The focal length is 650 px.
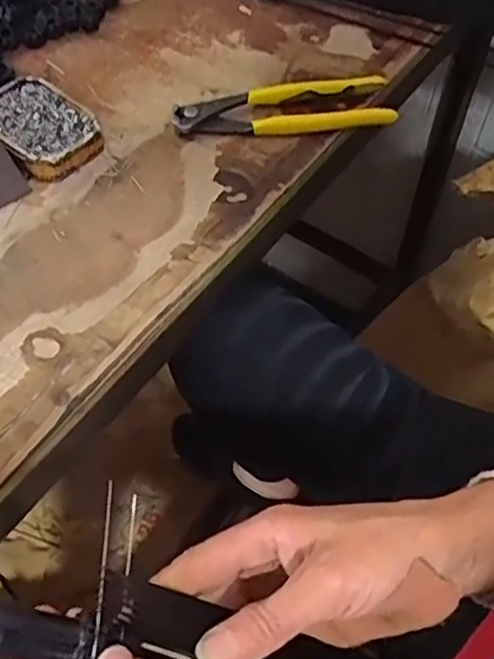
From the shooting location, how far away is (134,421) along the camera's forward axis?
1092 mm

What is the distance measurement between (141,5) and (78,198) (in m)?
0.22

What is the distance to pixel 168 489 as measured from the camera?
1077mm

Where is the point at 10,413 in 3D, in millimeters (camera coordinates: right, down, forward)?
(-132, 47, 370)

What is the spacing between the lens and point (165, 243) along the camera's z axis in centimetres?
43.1

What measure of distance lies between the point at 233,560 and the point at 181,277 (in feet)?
0.62

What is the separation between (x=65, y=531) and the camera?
1033 millimetres

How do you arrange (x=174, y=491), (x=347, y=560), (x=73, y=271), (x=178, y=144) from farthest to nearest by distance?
(x=174, y=491)
(x=178, y=144)
(x=73, y=271)
(x=347, y=560)

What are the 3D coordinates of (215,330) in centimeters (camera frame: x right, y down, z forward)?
(-2.2, 0.1, 44.8)

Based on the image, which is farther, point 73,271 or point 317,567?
point 73,271

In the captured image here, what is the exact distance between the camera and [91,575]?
0.99 meters

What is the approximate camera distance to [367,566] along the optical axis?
26.6 cm

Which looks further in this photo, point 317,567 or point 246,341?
point 246,341

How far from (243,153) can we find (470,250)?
23.8 cm

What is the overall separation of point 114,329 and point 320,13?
33.3 cm

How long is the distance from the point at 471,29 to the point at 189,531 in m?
0.81

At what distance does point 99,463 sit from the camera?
3.550 ft

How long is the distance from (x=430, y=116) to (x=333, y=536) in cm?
67.2

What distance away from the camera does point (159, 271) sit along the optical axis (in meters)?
0.42

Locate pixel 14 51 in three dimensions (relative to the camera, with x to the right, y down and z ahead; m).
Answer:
(-0.188, -0.226, 0.536)

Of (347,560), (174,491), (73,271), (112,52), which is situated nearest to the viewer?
(347,560)

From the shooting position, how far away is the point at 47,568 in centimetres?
99.1

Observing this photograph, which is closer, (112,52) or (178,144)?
(178,144)
